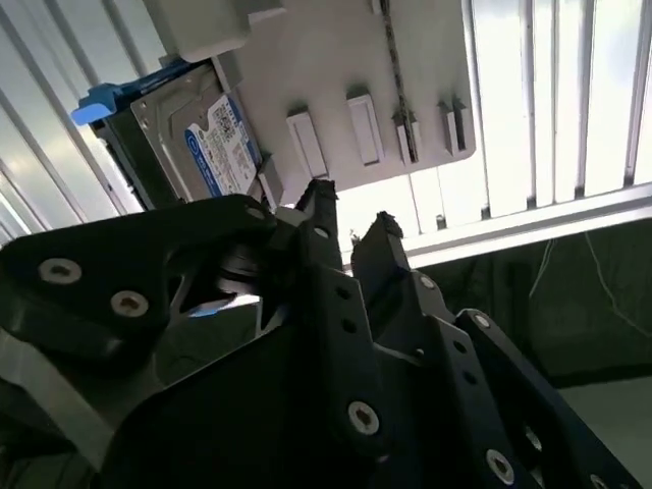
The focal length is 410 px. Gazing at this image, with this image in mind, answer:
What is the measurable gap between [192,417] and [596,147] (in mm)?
373

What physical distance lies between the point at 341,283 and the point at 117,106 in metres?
0.132

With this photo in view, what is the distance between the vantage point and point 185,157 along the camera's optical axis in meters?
0.201

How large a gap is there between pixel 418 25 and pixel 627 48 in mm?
153

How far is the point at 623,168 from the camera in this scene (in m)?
0.333

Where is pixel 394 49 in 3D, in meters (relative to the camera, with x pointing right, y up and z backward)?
(0.050, 0.137, -0.284)

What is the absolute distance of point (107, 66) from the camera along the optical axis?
0.303 metres

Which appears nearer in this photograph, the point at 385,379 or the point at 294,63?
the point at 385,379

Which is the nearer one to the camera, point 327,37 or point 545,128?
point 327,37

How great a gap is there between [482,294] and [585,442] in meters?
1.453

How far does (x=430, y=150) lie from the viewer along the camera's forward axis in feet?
1.058

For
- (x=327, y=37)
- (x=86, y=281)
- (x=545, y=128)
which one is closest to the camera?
(x=86, y=281)

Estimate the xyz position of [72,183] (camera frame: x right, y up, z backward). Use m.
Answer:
(-0.223, 0.052, -0.356)

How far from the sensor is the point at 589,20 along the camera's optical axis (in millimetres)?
278

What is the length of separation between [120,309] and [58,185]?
36.2 cm

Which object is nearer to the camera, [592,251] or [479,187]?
[479,187]

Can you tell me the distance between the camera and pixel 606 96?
0.304 meters

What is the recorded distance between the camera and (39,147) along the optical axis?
0.338m

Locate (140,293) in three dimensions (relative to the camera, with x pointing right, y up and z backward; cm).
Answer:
(-3.2, -0.9, -6.9)

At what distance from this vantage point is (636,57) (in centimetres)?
28.9

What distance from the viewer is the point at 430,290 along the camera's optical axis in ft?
0.395

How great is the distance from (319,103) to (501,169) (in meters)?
0.163

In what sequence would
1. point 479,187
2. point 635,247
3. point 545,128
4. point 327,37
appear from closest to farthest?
point 327,37 → point 545,128 → point 479,187 → point 635,247
